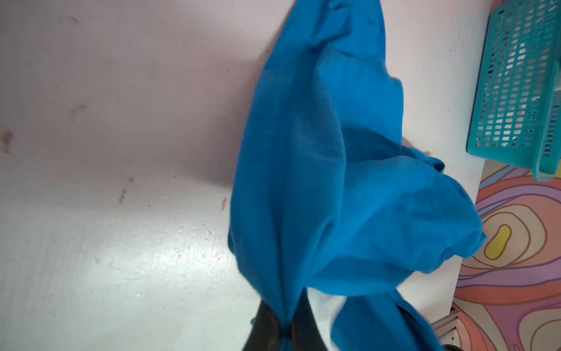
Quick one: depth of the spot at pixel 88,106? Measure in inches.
4.6in
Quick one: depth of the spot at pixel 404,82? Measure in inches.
11.1in
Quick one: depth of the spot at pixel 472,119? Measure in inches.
16.7in
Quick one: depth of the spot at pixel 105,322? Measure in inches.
5.4in
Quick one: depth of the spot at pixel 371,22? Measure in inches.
8.5in
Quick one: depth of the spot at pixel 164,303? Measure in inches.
6.1in
